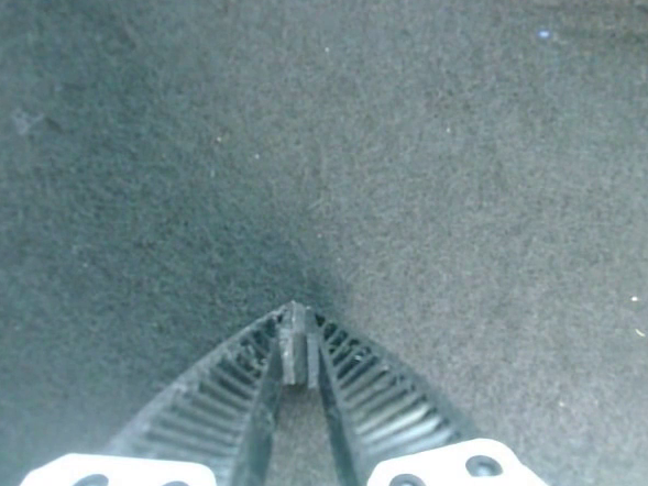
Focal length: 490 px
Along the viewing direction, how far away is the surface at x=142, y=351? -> 14.4 centimeters.
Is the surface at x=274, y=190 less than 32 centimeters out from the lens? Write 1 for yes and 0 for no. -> 1
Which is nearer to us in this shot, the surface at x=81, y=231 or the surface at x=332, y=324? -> Closer: the surface at x=332, y=324
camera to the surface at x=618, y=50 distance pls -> It's about 14.1 centimeters away.
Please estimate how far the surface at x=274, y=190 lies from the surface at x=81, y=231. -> Roughly 5.5 centimeters.
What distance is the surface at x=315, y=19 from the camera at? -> 14.3 centimeters, roughly.
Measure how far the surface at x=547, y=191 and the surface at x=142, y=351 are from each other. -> Somewhere around 12.5 centimeters.
